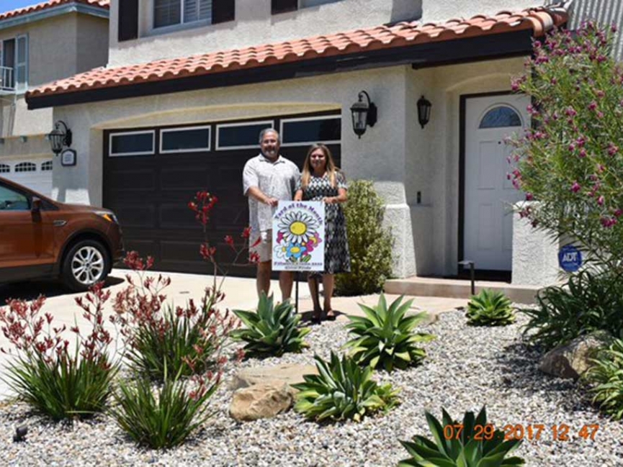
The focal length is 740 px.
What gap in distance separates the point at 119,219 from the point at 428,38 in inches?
266

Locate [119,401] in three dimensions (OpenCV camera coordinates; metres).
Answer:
(-1.12, 0.98, 4.36)

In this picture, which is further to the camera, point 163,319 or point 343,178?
point 343,178

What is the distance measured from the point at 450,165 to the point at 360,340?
530 cm

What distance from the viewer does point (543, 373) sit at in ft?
15.6

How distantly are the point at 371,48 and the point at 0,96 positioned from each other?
36.9ft

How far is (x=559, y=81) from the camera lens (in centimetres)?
487

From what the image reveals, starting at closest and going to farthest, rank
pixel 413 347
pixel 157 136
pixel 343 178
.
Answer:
pixel 413 347
pixel 343 178
pixel 157 136

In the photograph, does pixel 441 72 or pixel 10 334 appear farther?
pixel 441 72

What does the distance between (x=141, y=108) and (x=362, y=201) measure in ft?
16.8

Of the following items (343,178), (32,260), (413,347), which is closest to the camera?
(413,347)

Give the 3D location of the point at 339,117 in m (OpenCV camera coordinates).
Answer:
(0.39, -1.63, 10.44)

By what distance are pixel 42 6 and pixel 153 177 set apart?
20.3 feet

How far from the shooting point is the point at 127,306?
526 cm

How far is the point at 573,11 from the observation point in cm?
903

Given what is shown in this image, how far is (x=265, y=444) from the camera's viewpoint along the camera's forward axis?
4.11 meters

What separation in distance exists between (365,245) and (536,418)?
519 centimetres

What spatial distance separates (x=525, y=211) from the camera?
4966 millimetres

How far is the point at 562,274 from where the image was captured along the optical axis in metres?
5.82

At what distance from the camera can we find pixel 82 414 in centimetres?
475

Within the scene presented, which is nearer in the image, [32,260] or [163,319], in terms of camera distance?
[163,319]

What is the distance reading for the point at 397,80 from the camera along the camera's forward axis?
31.3ft

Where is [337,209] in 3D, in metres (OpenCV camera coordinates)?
(0.25, -0.23, 7.12)
